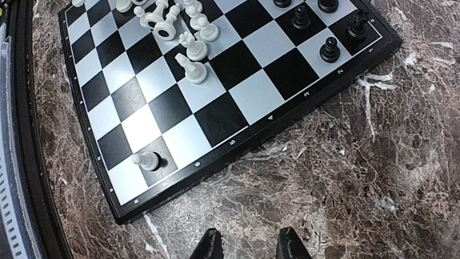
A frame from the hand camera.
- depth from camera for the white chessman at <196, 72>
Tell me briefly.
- Looks like 20.5 cm.
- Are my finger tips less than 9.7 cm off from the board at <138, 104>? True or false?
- false
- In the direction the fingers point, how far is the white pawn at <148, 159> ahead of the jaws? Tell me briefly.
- Around 9.8 cm to go.
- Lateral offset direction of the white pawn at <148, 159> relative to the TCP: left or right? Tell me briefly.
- Hmm, left.
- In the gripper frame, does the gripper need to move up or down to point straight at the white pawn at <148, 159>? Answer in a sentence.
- Go down.
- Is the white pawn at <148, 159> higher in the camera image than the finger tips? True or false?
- True.
